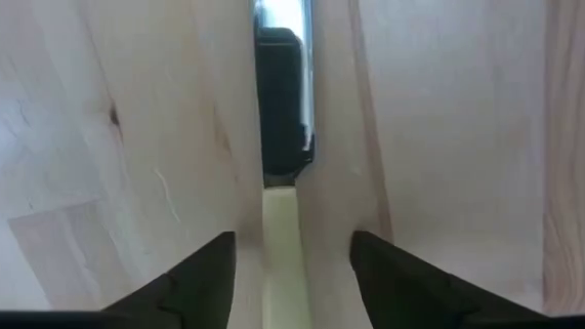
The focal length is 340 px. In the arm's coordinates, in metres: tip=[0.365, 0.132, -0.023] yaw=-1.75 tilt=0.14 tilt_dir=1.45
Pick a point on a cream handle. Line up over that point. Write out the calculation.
Cream handle: pixel (287, 317)
Going straight down, the gripper lands at: (298, 243)
Error right in the image ≈ -0.002 m
Error up in the image ≈ -0.016 m
Image right, in the arm's axes = (cos(yaw), sin(yaw)) = (cos(-1.75), sin(-1.75)) = (-0.178, -0.984)
Image up, in the arm's axes = (-sin(yaw), cos(yaw)) = (0.984, -0.178)
Move = error right × image right + error up × image up = -0.002 × (-0.178, -0.984) + (-0.016) × (0.984, -0.178) = (-0.015, 0.005) m
New position = tip + move = (0.365, 0.132) + (-0.015, 0.005) = (0.350, 0.137) m
Length of the move = √((-0.015)² + 0.005²) = 0.016 m
Lined up already (within 0.02 m)? 0.016 < 0.02, so yes
